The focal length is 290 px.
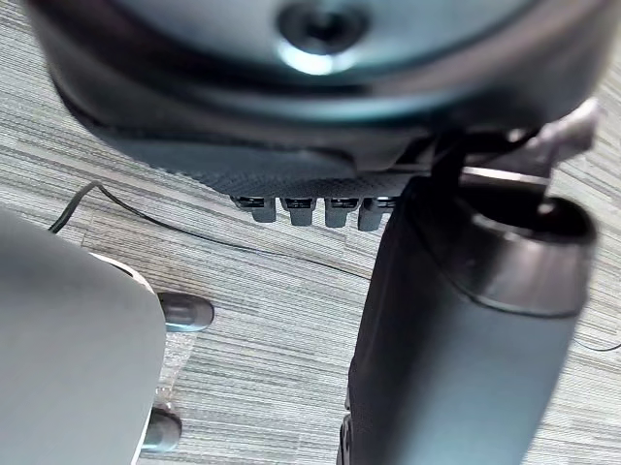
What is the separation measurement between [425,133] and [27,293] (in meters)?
0.14

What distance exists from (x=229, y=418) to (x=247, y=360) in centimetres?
11.3

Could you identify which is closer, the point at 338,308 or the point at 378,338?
the point at 378,338

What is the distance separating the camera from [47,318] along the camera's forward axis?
10.9 centimetres

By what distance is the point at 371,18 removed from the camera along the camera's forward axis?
0.139ft

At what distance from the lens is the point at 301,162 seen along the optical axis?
0.06 meters

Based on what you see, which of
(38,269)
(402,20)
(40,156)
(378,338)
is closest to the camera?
(402,20)

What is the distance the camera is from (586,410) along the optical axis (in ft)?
2.86

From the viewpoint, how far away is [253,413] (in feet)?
1.90

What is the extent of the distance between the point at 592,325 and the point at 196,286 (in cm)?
117.0

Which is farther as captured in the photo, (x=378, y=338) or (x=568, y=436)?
(x=568, y=436)

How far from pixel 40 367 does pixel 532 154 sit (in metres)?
0.16

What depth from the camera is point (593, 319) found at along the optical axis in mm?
913

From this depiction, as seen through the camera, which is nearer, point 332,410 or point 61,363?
point 61,363

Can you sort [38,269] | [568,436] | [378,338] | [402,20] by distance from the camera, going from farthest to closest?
1. [568,436]
2. [38,269]
3. [378,338]
4. [402,20]

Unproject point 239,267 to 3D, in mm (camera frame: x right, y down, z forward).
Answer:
(-166, 37, 577)

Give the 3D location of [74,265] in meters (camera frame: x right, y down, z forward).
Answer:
(-0.111, 0.007, 0.130)

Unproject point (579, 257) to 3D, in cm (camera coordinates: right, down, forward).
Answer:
(4.0, 0.1, 4.4)

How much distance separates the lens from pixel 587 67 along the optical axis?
0.05m

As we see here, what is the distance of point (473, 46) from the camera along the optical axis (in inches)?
1.74

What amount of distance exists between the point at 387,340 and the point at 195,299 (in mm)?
529

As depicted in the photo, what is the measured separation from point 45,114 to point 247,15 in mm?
675

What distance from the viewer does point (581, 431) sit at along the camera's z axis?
85.9cm
